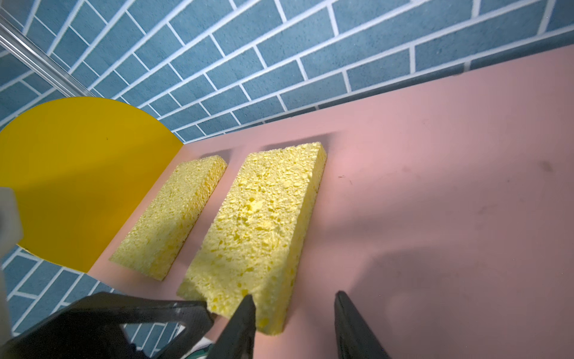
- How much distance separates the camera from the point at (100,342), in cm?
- 10.3 cm.
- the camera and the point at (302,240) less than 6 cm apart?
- No.
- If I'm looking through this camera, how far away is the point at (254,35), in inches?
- 12.2 in.
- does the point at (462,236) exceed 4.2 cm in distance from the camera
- Yes.
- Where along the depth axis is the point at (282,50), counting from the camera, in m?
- 0.317 m.
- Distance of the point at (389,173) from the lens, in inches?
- 5.2 in.
